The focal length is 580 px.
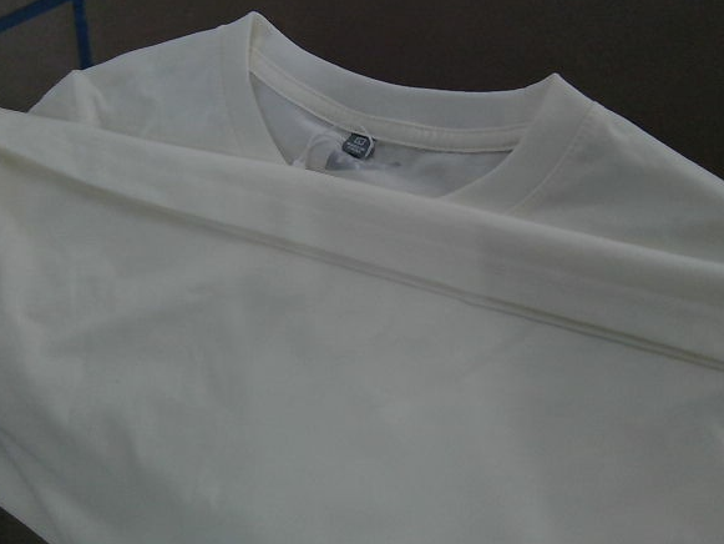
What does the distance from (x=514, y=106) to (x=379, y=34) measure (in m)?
0.080

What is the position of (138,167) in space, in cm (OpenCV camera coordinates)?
(-13.4, -6.3, 34.6)

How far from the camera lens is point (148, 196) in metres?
0.344

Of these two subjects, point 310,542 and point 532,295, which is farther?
point 310,542

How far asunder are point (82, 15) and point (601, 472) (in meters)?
0.395

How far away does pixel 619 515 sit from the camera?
0.252 m

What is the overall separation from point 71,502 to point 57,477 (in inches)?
0.71

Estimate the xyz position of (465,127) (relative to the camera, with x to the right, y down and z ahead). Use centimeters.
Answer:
(5.0, -7.0, 27.8)

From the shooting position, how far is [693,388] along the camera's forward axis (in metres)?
0.242

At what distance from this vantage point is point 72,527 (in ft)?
1.143

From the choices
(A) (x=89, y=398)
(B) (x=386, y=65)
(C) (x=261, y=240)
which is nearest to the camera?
(B) (x=386, y=65)

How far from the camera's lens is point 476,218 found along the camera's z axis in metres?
0.275

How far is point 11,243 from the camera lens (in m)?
0.382

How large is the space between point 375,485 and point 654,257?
0.559 ft

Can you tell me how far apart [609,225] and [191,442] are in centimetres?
24.9

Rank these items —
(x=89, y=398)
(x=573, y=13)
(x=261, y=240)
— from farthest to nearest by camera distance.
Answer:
1. (x=89, y=398)
2. (x=261, y=240)
3. (x=573, y=13)

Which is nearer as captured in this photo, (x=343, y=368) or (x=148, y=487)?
(x=343, y=368)

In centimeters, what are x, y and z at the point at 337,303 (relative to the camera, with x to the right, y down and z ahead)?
(-1.3, 1.7, 30.1)

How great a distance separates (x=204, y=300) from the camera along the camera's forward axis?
0.330 meters

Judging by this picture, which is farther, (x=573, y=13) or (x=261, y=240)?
(x=261, y=240)

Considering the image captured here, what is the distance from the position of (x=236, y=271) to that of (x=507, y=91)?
0.561 feet

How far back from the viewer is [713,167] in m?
0.240

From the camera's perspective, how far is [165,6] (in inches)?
13.46
